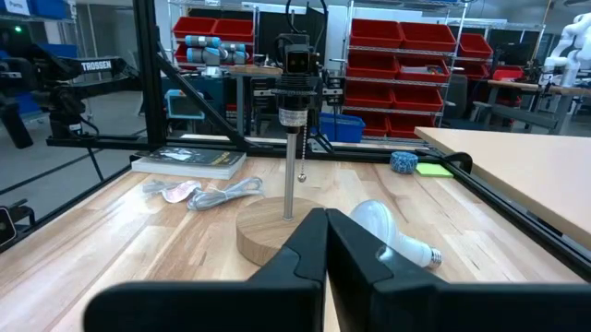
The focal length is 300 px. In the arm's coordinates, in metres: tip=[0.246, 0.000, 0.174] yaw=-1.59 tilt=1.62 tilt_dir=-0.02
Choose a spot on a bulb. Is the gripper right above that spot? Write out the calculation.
Bulb: at (386, 231)
Spot straight below the gripper: below the picture
Offset right in the picture ≈ 0.094 m
Offset up in the picture ≈ 0.199 m
Picture right, in the arm's axes = (cos(yaw), sin(yaw)) = (cos(-1.59), sin(-1.59)) = (-0.019, -1.000)
Picture up, in the arm's axes = (-sin(yaw), cos(yaw)) = (1.000, -0.019)
Move = offset right × picture right + offset up × picture up = 0.094 × (-0.019, -1.000) + 0.199 × (1.000, -0.019) = (0.197, -0.098) m
Target = tip + move = (0.246, 0.000) + (0.197, -0.098) = (0.443, -0.098) m
Length of the move = √(0.197² + (-0.098)²) = 0.220 m
Lined up (within 0.02 m)? 0.220 ≥ 0.02, so no
